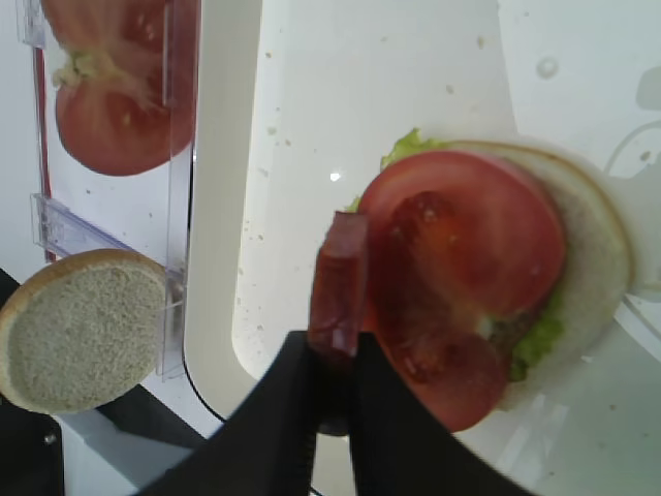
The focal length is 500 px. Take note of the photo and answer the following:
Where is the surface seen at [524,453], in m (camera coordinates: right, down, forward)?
(0.068, 0.078, 0.180)

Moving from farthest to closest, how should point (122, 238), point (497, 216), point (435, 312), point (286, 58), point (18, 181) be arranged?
point (18, 181) > point (122, 238) > point (286, 58) > point (435, 312) > point (497, 216)

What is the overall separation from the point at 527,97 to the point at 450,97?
24 mm

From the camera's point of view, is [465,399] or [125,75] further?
[125,75]

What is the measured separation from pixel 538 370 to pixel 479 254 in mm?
44

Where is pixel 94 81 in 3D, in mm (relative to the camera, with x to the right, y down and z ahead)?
(-95, -60, 202)

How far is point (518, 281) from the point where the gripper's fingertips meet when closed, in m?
0.06

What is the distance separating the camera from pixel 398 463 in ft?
0.22

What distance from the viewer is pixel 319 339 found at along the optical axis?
104 mm

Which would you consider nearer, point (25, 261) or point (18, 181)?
point (18, 181)

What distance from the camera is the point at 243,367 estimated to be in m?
0.27

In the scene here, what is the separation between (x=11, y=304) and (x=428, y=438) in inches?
8.30

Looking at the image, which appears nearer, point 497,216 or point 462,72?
point 497,216

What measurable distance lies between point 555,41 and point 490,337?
3.46 inches

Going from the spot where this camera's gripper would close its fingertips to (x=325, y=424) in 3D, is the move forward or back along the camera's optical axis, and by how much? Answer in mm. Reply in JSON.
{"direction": "back", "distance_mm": 27}

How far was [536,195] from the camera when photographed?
131mm

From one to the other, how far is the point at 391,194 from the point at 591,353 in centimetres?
8.0

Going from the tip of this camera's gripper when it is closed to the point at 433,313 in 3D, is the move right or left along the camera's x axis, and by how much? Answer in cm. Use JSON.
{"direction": "right", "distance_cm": 3.2}

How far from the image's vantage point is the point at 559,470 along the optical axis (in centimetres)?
17.4

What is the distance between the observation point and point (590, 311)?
14.4cm

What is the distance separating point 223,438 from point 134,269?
0.19m

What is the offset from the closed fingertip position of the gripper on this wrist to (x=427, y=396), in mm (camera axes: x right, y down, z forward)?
(31, 22, 49)

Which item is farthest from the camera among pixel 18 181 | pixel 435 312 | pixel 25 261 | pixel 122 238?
pixel 25 261

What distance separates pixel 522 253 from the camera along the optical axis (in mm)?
136

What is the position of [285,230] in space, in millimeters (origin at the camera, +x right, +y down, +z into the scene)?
(-21, -1, 226)

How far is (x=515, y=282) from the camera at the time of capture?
0.14m

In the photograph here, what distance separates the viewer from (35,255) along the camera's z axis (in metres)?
0.39
